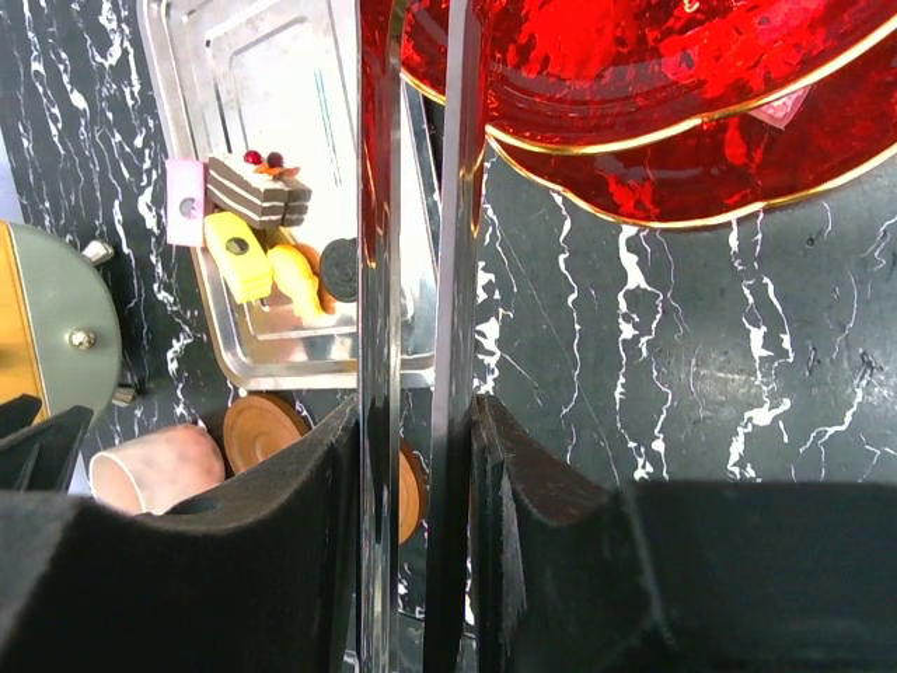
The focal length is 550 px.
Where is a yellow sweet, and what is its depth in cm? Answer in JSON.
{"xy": [295, 274], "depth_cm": 41.0}
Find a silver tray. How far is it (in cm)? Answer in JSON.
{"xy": [250, 76], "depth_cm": 41.2}
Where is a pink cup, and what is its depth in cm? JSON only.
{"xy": [157, 470], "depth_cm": 48.3}
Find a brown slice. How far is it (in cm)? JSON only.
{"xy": [262, 424], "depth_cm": 48.2}
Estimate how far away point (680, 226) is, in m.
0.28
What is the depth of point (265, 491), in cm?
7.9
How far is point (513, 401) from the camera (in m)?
0.36
